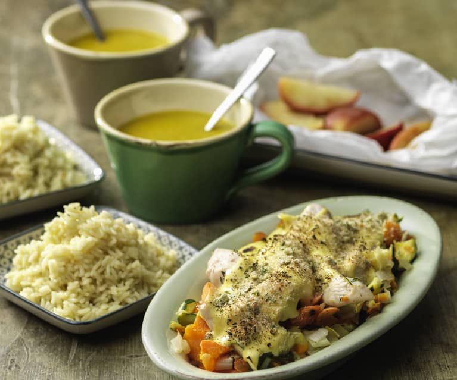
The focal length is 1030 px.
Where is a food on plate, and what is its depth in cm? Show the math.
Pixel: (291, 289)
Edges: (171, 350), (406, 232)
Size in pixels = sqrt((406 - 171)**2 + (350 - 232)**2) = 263 px
True size ~ 16.6 cm
Distance from the camera = focal length * true size / size in pixels = 1030 * 16.6 / 263 = 65.0 cm
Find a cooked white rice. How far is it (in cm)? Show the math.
Pixel: (89, 264)
Edges: (6, 275), (175, 257)
Size in pixels = sqrt((175 - 6)**2 + (275 - 257)**2) = 170 px
True size ~ 11.7 cm
Distance from the camera = focal length * true size / size in pixels = 1030 * 11.7 / 170 = 70.9 cm
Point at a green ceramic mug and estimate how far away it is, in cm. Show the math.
Pixel: (187, 160)
Edges: (103, 141), (288, 164)
Size in pixels = sqrt((288 - 103)**2 + (164 - 141)**2) = 186 px
True size ~ 14.8 cm
Distance from the camera = focal length * true size / size in pixels = 1030 * 14.8 / 186 = 82.0 cm
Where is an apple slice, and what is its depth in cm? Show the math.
Pixel: (314, 96)
Edges: (279, 91), (356, 100)
Size in pixels = sqrt((356 - 279)**2 + (100 - 91)**2) = 78 px
True size ~ 7.3 cm
Distance from the camera = focal length * true size / size in pixels = 1030 * 7.3 / 78 = 96.4 cm
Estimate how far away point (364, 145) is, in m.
0.880
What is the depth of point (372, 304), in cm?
65.5
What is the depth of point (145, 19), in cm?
103.7
